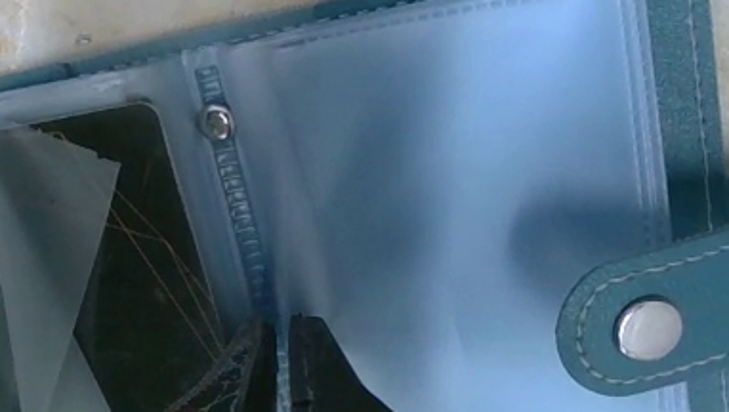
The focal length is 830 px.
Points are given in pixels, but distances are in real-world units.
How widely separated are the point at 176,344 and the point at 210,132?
4.0cm

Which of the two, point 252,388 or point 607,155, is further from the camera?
point 607,155

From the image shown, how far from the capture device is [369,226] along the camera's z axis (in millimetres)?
141

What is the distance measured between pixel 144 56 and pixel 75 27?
0.013 meters

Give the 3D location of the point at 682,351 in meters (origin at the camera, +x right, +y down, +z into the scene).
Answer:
(0.046, 0.022, 0.124)

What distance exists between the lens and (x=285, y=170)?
0.458 feet

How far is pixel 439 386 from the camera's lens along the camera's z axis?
0.489 ft

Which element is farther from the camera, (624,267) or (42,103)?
(42,103)

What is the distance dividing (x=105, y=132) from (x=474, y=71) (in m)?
0.063

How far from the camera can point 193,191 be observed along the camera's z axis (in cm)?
14.2

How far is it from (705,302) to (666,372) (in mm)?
12

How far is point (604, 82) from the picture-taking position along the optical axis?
0.131 m

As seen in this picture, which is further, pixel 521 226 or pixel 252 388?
pixel 521 226

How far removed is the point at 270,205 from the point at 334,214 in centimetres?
1.1

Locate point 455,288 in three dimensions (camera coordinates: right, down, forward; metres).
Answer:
(0.015, 0.014, 0.142)

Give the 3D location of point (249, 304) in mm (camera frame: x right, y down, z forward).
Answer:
(-21, 18, 147)

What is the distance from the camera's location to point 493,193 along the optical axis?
0.137 metres

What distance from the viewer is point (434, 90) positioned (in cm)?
13.4

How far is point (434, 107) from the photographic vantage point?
0.134m

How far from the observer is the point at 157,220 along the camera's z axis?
0.144m
